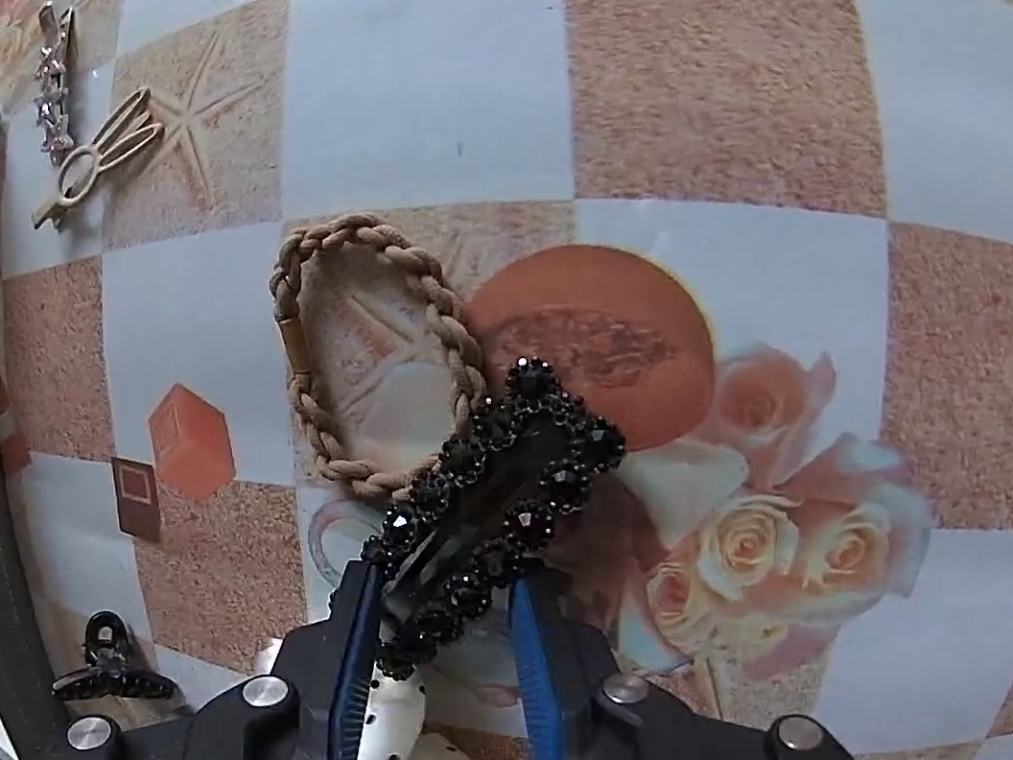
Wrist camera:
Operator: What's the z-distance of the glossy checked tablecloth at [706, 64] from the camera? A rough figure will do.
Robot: 92 mm.
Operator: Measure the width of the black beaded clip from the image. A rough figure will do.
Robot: 30 mm.
